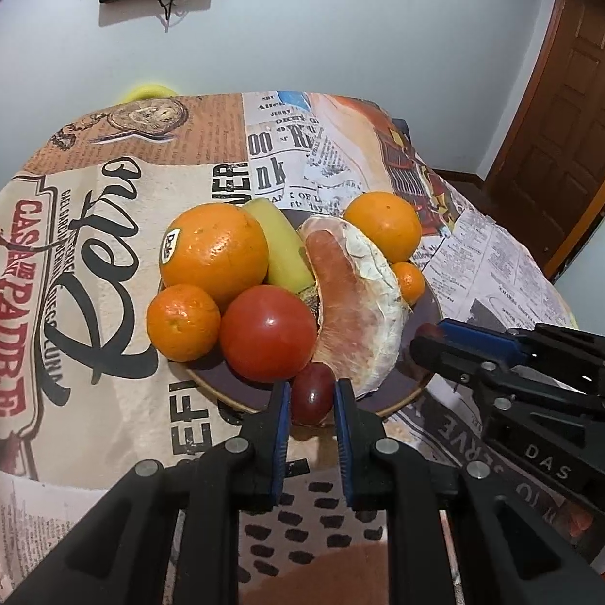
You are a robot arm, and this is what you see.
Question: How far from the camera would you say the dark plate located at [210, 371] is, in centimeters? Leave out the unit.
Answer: 14

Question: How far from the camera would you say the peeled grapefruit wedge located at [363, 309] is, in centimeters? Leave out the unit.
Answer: 15

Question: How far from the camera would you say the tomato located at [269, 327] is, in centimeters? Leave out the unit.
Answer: 13

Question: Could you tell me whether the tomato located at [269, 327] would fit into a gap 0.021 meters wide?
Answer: Nope

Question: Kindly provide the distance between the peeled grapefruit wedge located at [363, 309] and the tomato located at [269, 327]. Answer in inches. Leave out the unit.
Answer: 2

